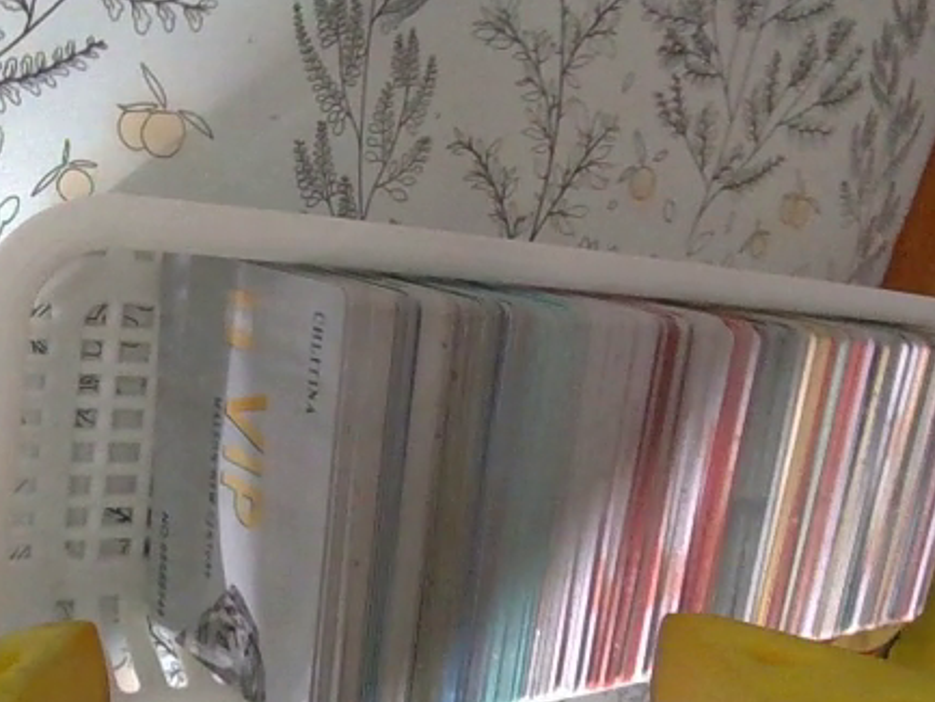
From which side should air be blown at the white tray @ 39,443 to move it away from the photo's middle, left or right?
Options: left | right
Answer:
right
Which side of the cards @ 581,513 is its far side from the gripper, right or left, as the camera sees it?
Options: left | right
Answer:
right
